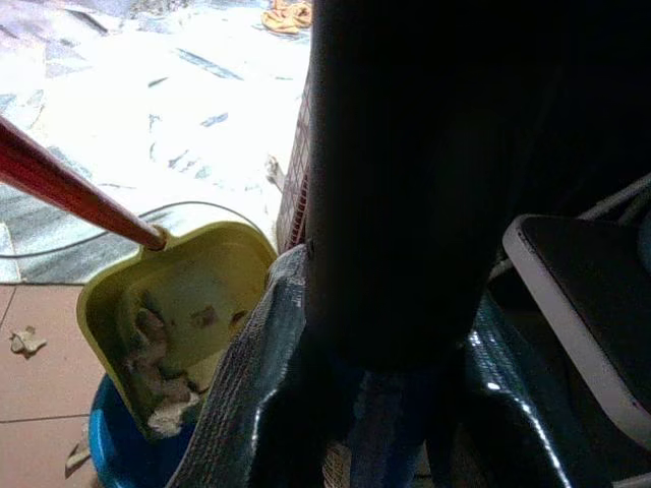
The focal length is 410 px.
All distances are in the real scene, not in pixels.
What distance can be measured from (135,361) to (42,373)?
1.142ft

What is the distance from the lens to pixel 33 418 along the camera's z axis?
2.260ft

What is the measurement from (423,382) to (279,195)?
111.0 centimetres

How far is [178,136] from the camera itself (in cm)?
123.5

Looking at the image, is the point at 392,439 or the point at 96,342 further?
the point at 96,342

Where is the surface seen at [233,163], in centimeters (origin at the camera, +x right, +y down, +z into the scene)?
(-26.9, -21.2, 120.7)

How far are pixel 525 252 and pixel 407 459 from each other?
64.8 centimetres

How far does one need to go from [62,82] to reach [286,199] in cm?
89.4

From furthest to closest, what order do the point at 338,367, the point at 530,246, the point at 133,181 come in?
1. the point at 133,181
2. the point at 530,246
3. the point at 338,367

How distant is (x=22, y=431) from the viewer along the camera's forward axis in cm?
67.4

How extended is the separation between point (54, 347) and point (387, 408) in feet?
2.93

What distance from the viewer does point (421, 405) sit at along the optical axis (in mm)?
64

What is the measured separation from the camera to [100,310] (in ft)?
1.56

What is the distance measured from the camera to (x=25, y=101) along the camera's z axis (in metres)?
1.20

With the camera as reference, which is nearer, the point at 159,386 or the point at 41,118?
the point at 159,386

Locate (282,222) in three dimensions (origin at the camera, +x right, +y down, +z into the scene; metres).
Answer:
(-0.105, -0.034, 0.997)

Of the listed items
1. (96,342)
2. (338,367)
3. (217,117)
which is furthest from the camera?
(217,117)

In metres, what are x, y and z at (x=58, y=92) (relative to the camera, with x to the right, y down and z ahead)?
(-0.810, -0.435, 1.256)

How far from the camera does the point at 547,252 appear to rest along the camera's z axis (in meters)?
0.62

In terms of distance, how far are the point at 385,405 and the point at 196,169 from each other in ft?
3.85

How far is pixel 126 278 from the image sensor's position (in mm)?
499

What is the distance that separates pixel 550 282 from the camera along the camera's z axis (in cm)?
59.6

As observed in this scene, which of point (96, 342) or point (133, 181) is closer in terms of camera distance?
point (96, 342)
